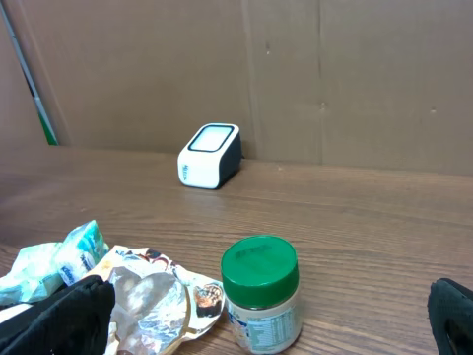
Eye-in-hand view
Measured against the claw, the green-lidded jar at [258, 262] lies left.
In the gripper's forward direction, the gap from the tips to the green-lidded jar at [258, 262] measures 142 millimetres.
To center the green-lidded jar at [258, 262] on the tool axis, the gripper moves 16 millimetres left and 107 millimetres down.
